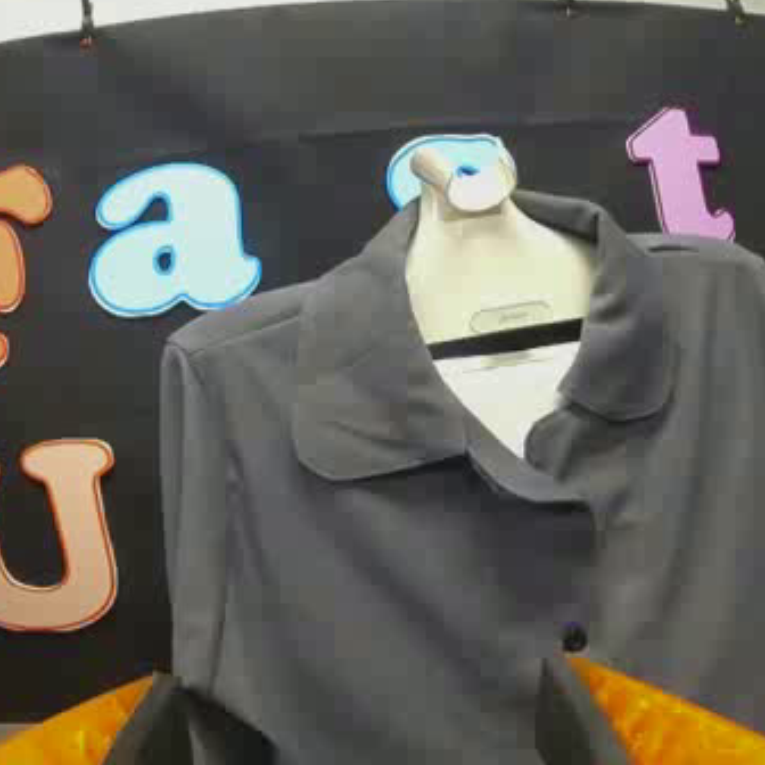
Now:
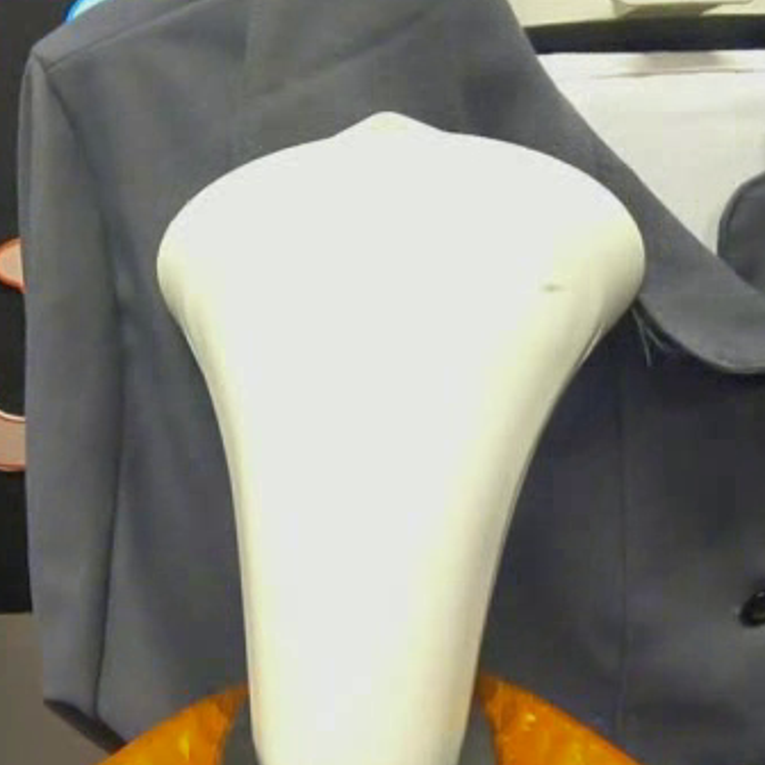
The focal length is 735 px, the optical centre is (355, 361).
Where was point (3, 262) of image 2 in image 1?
[32, 461]
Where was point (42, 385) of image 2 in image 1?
[201, 550]
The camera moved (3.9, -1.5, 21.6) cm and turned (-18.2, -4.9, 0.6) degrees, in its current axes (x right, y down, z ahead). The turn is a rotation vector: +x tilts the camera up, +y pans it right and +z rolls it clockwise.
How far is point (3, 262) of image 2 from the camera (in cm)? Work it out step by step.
Match in image 1: (32, 461)
Lens distortion: too large to triangulate
Depth ≈ 82.3 cm
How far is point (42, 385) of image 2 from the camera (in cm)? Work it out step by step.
Match in image 1: (201, 550)
Lens distortion: too large to triangulate
Depth ≈ 19.5 cm
